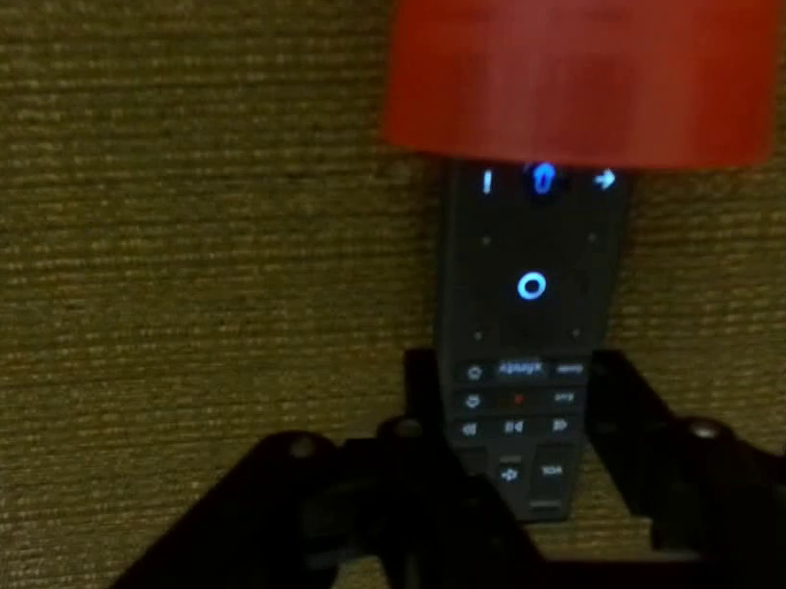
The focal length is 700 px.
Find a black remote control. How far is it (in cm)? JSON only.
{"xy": [530, 255], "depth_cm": 16.1}
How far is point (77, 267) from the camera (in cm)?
18.2
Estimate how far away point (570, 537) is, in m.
0.230
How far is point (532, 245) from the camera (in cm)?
16.0
